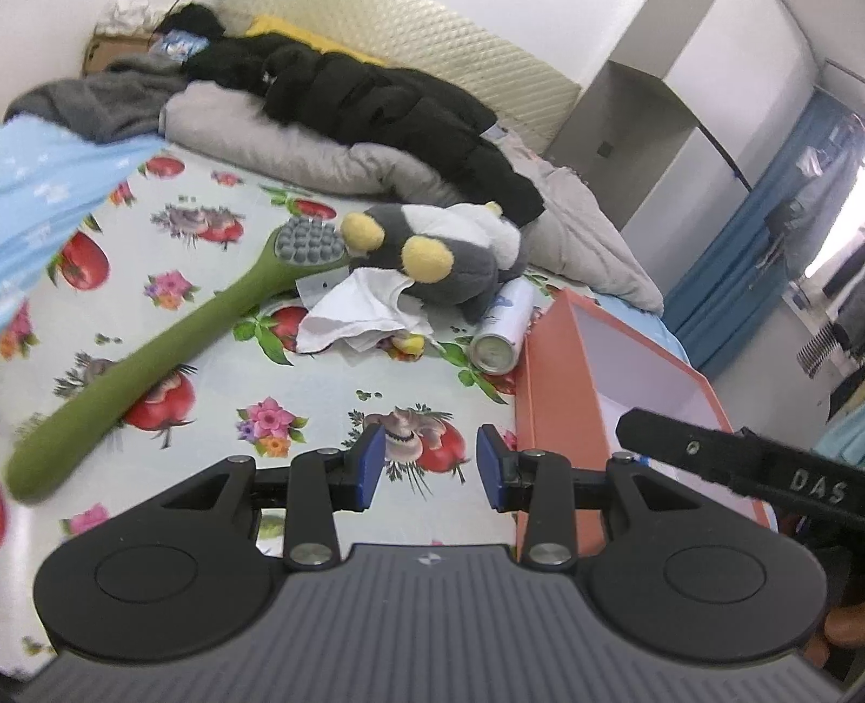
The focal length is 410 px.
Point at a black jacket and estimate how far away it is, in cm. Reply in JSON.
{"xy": [378, 113], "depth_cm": 64.4}
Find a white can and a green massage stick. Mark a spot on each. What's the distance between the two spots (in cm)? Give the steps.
White can: at (499, 333), depth ≈ 46.6 cm
Green massage stick: at (161, 356), depth ≈ 26.7 cm
Gap in the image plane ≈ 29.2 cm
Depth gap = 46.6 - 26.7 = 19.9 cm
Straight-line distance = √(gap in the image plane² + depth gap²) = √(29.2² + 19.9²) = 35.3 cm
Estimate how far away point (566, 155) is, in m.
2.015
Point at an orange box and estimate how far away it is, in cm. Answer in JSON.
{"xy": [572, 390], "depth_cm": 36.3}
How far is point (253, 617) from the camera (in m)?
0.041
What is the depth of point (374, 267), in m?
0.503
